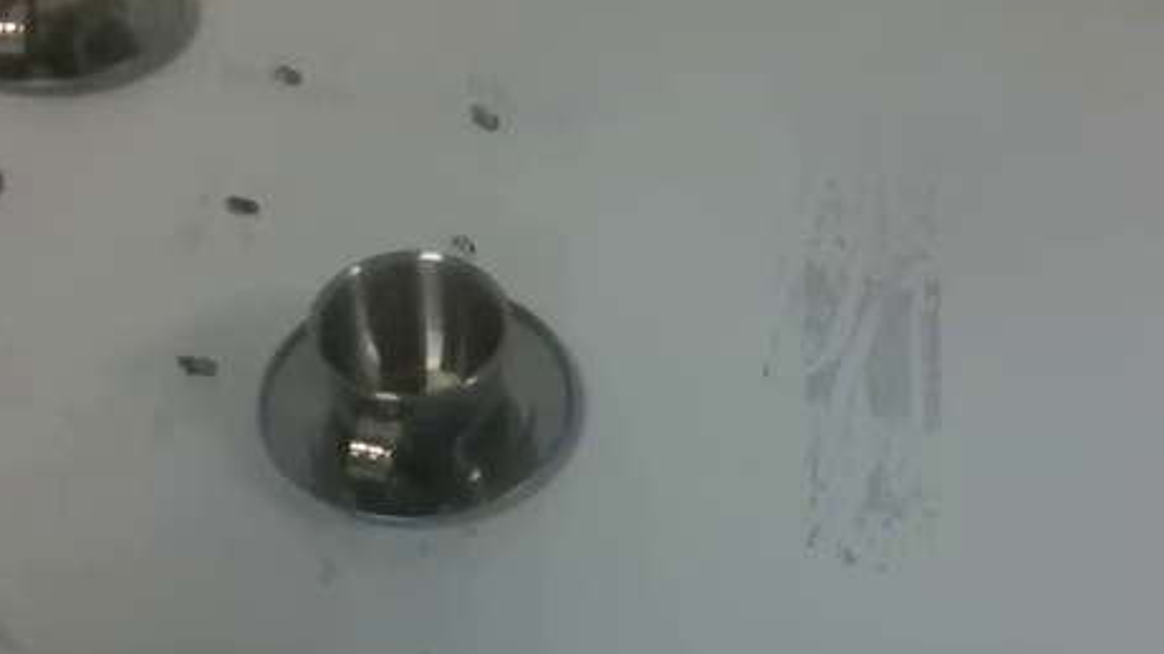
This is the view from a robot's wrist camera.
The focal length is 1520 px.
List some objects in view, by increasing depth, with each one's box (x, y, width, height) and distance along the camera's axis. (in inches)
metal saucer: [258, 303, 323, 220]; 17.7 in
stainless steel cup: [308, 253, 202, 232]; 18.0 in

